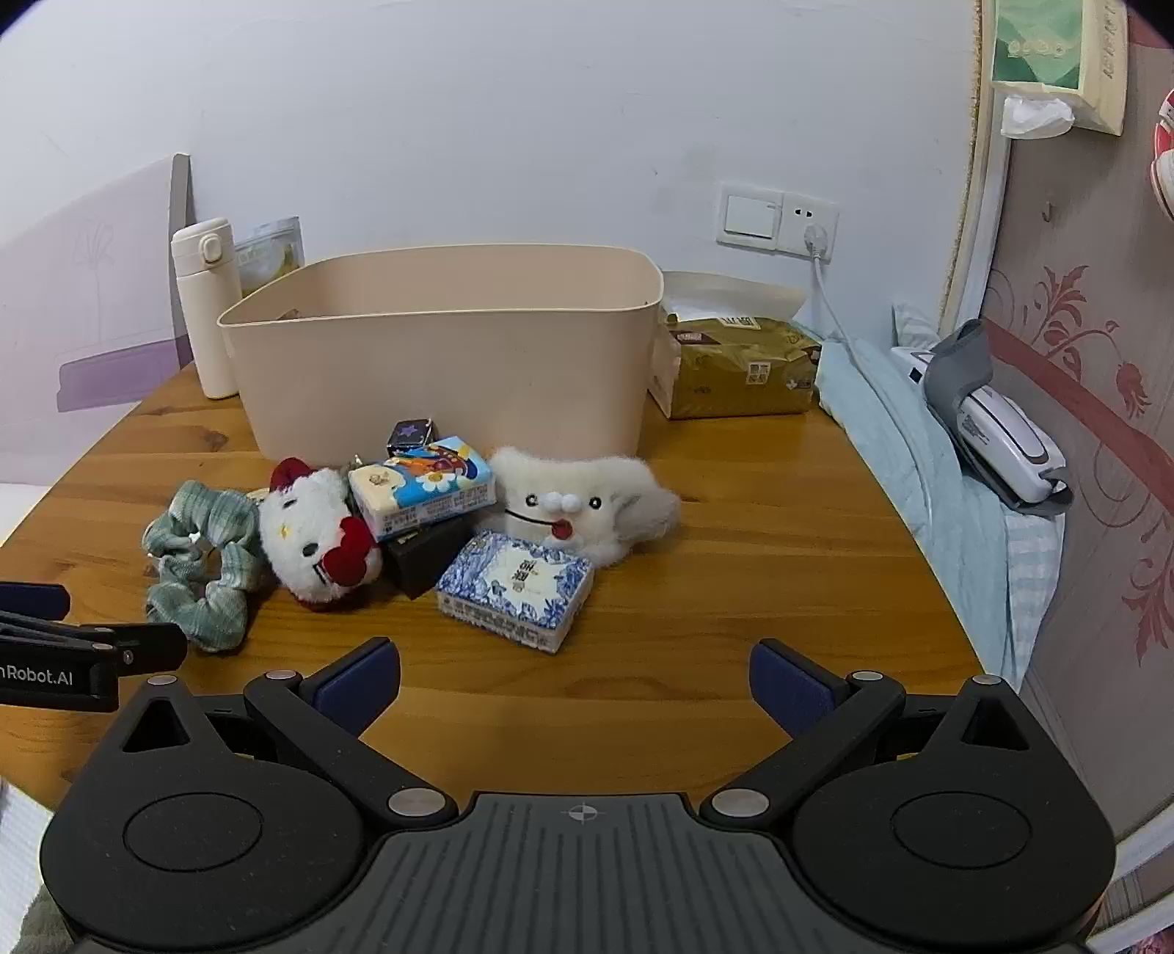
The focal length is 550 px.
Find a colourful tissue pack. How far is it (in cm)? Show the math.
Location: (434, 481)
Opposite edges: (358, 507), (486, 464)
Size in the image = √((486 - 358)² + (507 - 464)²) = 135 px
Physical size ≈ 6.7 cm
Depth = focal length × physical size / size in the image = 550 × 6.7 / 135 = 27.3 cm
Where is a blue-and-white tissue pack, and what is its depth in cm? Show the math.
Location: (523, 591)
Opposite edges: (453, 562), (578, 611)
Size in the image = √((578 - 453)² + (611 - 562)²) = 134 px
Physical size ≈ 6.4 cm
Depth = focal length × physical size / size in the image = 550 × 6.4 / 134 = 26.3 cm
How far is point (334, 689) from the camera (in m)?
0.096
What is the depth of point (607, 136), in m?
0.578
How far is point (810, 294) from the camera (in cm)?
69.8
